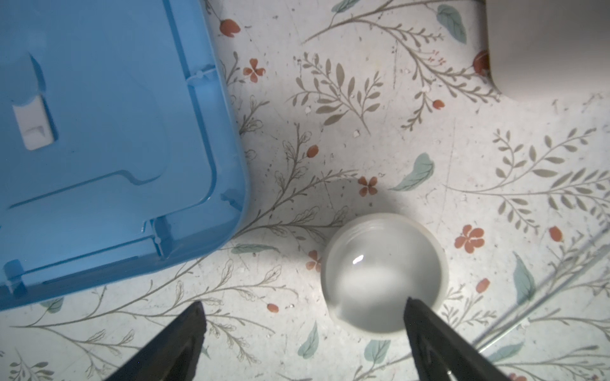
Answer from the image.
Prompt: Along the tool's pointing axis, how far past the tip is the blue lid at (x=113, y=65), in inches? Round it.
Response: 3

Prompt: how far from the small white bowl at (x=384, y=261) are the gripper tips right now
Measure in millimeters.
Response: 62

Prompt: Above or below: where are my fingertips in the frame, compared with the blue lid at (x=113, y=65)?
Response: below

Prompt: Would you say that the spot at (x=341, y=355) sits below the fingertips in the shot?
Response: yes

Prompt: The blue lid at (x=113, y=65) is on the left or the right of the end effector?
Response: left

